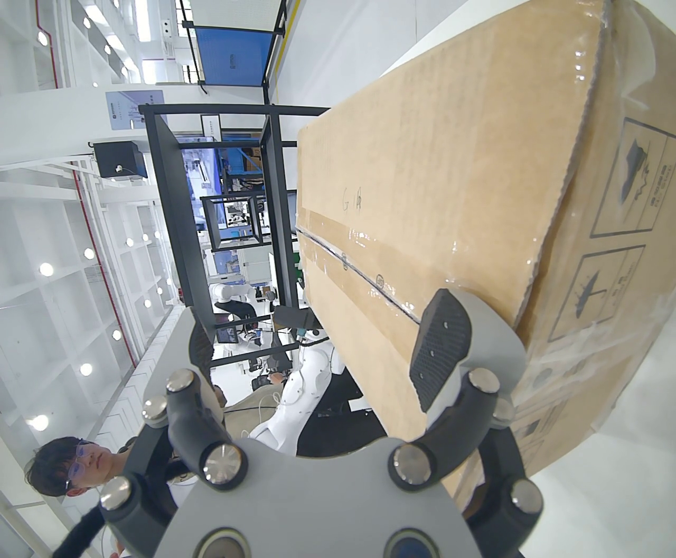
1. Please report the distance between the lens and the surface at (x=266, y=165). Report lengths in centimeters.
107.5 centimeters
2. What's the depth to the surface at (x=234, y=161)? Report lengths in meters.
3.854 meters
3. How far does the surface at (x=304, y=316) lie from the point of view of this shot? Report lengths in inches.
16.8 inches
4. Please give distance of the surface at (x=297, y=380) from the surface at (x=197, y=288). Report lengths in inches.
20.3 inches
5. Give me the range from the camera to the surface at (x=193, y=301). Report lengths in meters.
0.773 meters
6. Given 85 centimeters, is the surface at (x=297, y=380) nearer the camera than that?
yes
